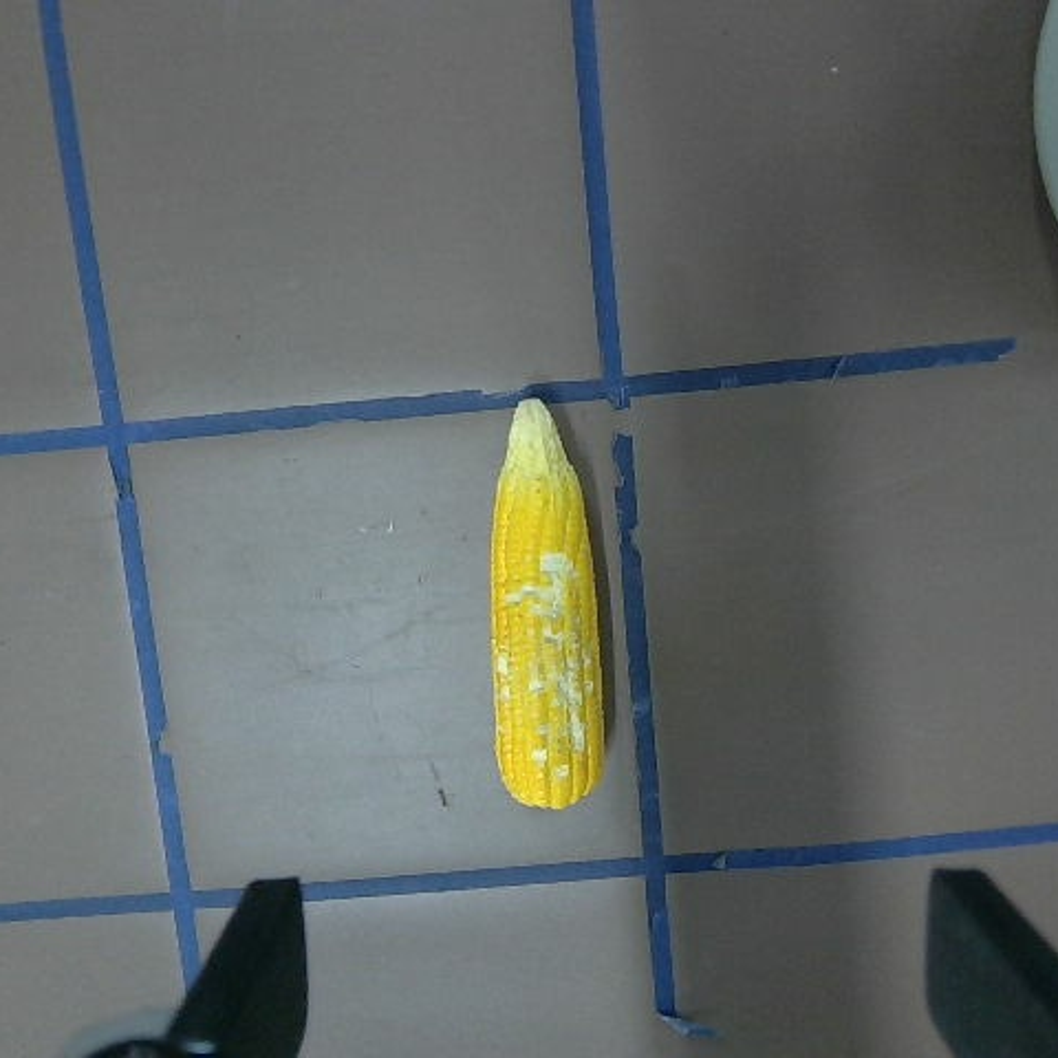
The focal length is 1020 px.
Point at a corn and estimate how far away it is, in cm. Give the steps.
Position in the image: (545, 583)
Opposite edges: (533, 399), (553, 806)
Size in pixels = sqrt((553 - 533)^2 + (806 - 399)^2) = 407 px
Physical size ≈ 17.9 cm
Distance = focal length * physical size / size in pixels = 1020 * 17.9 / 407 = 44.9 cm
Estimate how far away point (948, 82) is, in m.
0.447
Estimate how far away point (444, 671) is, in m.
0.493
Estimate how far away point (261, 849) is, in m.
0.509
